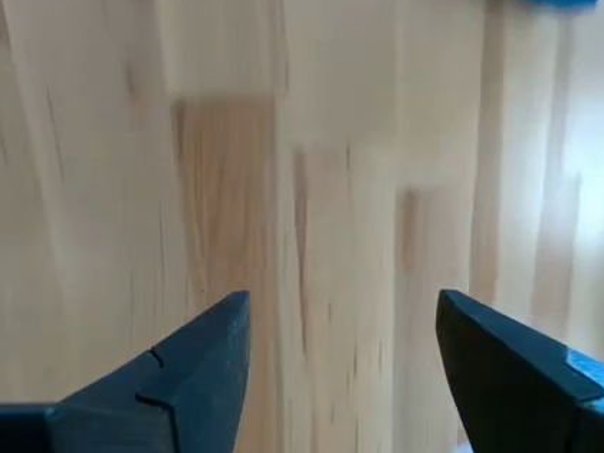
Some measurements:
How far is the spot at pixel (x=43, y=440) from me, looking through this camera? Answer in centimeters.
3.5 centimeters

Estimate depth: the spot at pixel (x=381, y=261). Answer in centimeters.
21.2 centimeters

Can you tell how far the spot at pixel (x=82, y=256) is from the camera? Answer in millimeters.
163 millimeters

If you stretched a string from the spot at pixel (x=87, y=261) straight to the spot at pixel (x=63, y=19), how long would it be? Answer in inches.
3.1 inches

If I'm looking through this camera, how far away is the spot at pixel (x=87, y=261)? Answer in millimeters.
164 millimeters

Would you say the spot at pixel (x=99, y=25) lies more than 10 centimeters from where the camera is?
yes

